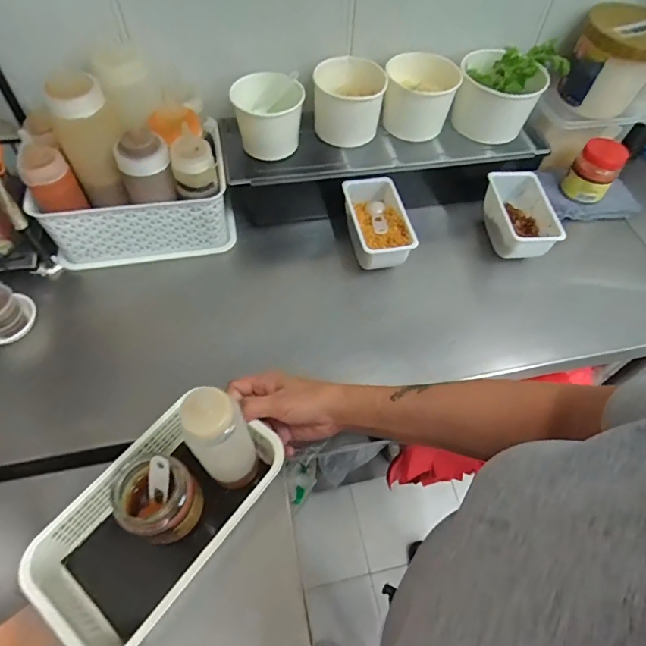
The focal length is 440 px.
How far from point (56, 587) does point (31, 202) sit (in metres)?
0.425

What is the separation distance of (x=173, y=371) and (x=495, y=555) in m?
0.519

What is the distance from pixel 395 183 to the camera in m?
0.651

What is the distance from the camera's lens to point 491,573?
236 mm

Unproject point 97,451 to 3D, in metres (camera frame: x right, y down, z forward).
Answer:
(-0.251, 0.143, 0.490)

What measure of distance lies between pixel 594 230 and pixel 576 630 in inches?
26.47

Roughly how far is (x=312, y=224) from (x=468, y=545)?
52.0 centimetres

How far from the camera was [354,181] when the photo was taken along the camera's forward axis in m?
0.636

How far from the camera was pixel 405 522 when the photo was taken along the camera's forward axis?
1169mm

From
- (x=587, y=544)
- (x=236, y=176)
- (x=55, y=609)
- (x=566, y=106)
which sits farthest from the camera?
(x=566, y=106)

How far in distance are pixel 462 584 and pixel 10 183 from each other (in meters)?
0.607

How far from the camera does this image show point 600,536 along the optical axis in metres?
0.213

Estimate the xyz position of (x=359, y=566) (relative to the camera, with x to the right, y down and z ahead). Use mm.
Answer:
(92, 622, 1125)

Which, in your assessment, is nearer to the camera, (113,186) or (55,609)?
(55,609)

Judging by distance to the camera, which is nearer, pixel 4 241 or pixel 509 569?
pixel 509 569

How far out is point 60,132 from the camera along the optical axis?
20.34 inches

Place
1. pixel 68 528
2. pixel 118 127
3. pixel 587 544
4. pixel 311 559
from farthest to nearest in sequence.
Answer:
1. pixel 311 559
2. pixel 118 127
3. pixel 68 528
4. pixel 587 544

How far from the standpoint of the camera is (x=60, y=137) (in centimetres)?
52.2

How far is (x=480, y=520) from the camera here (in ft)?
0.872

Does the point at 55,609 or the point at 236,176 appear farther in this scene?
the point at 236,176

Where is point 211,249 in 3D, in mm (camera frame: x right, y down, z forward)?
(-162, -107, 638)

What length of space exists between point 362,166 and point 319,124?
84 millimetres

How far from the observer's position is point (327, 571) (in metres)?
1.113
